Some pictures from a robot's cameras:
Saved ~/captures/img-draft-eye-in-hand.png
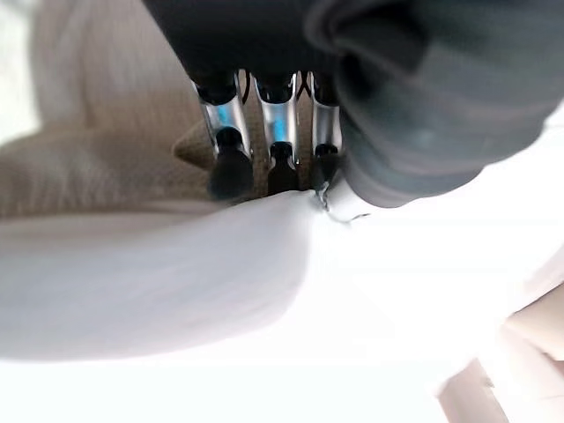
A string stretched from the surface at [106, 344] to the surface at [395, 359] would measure 6.6 inches.
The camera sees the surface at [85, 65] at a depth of 6.0 inches.
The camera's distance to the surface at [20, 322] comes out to 3.9 inches.
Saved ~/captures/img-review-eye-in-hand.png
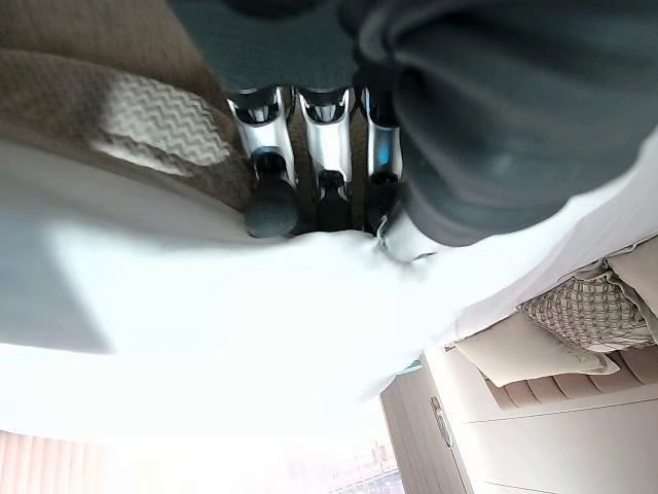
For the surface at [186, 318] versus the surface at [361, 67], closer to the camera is the surface at [361, 67].
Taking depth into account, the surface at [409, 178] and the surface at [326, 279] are 2.4 inches apart.
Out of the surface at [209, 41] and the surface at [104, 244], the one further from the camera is the surface at [104, 244].
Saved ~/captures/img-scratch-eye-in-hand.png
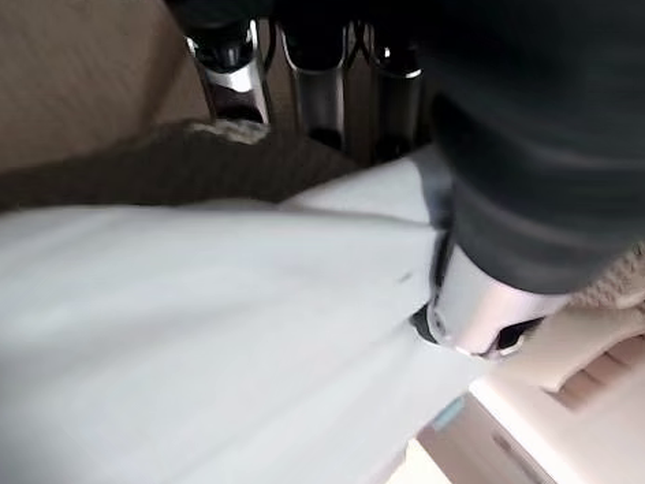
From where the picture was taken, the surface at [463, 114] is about 2.8 inches away.
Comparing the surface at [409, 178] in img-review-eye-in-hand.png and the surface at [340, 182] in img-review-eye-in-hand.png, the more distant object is the surface at [340, 182] in img-review-eye-in-hand.png.
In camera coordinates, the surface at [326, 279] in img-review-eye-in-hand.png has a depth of 5.2 inches.
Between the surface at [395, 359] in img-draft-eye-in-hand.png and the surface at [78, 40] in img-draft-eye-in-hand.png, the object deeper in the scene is the surface at [395, 359] in img-draft-eye-in-hand.png.
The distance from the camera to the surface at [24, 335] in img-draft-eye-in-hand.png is 3.9 inches.
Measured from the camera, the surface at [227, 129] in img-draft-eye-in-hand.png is 4.3 inches away.
